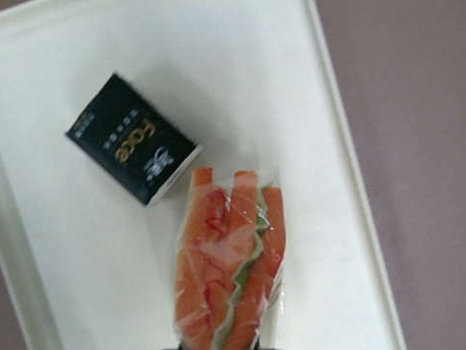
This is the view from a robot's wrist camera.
Before I go further, how long is the small black carton seen at (133, 151)? A rough figure will do.
approximately 74 mm
Which object, the small black carton seen at (133, 151) or the sandwich seen at (229, 280), has more distance to the camera?
the small black carton
Let's figure out how wide the small black carton seen at (133, 151) is. A rough figure will do.
approximately 51 mm
How far off is the tray seen at (22, 93) from whoever took this picture? A rough figure will do.
approximately 274 mm
